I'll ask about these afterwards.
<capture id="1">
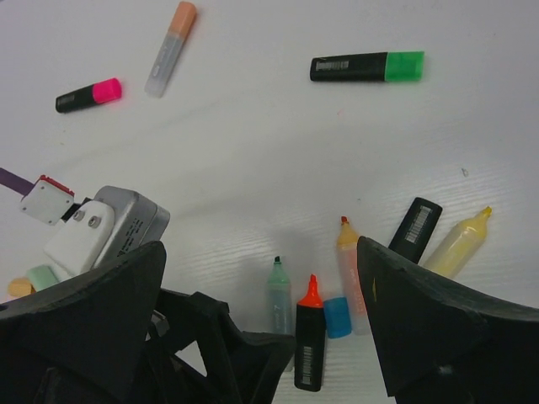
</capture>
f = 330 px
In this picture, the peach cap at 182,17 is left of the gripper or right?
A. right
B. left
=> B
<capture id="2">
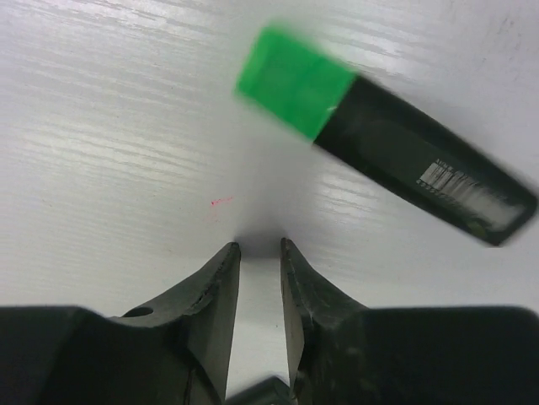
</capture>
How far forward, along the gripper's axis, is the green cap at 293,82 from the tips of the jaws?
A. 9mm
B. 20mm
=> B
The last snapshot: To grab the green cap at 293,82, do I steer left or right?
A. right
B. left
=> A
